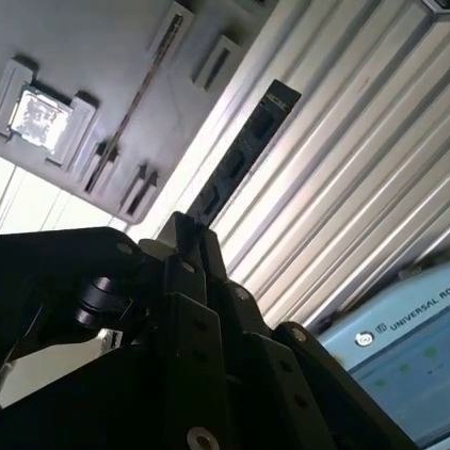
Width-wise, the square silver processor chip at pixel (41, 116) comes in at 1.4 inches.
